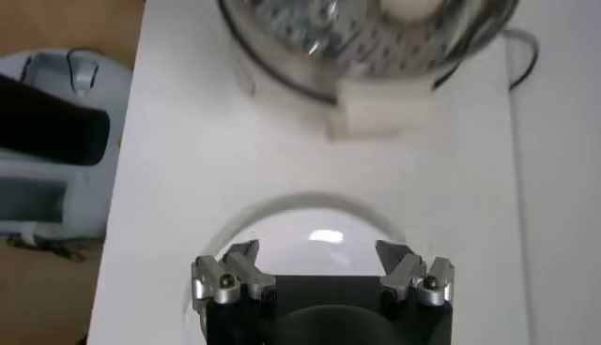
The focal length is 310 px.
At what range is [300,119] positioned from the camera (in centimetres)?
45.2

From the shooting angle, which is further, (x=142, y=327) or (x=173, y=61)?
(x=173, y=61)

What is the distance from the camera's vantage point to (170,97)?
0.44 metres

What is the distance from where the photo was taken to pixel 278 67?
11.16 inches

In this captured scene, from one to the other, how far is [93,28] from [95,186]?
0.71m

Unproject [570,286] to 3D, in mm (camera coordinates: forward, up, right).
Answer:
(395, -146, 345)

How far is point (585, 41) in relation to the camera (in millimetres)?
536

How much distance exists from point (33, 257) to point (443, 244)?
4.198 feet

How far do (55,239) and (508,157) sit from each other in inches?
44.10

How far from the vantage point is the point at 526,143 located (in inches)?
18.99

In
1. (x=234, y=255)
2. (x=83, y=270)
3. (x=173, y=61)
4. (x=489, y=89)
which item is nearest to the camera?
(x=234, y=255)

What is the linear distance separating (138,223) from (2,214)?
736 millimetres

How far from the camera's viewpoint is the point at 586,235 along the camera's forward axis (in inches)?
15.74

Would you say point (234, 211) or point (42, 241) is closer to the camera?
point (234, 211)

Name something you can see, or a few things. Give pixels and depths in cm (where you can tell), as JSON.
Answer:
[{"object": "bare plate", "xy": [315, 234], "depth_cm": 41.7}, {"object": "steamer", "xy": [365, 37]}]

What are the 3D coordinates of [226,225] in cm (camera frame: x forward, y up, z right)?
(41.4, -6.9, -10.4)

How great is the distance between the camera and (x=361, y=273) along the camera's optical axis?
422 mm

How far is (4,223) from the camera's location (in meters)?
0.83
